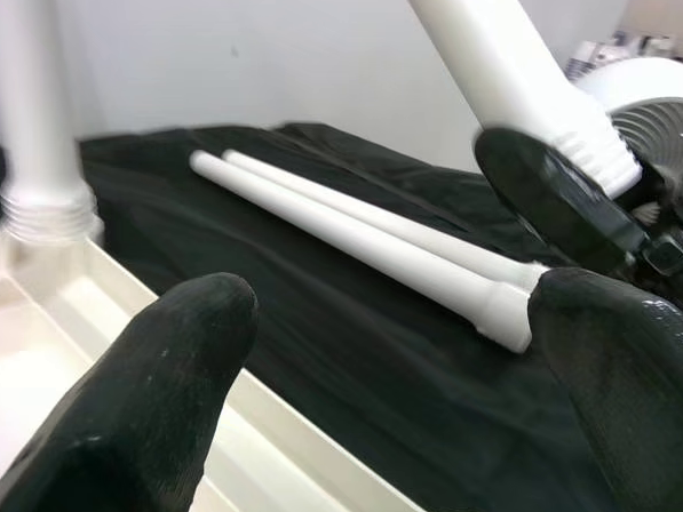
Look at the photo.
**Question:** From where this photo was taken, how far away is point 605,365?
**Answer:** Maybe 74 millimetres.

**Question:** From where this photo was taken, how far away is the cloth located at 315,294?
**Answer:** Maybe 361 millimetres.

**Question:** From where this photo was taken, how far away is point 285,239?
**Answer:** Maybe 420 millimetres.

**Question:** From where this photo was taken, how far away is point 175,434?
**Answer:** Maybe 63 millimetres.

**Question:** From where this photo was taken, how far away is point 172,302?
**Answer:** Maybe 79 millimetres.

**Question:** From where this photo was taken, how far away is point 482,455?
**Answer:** Maybe 260 millimetres.

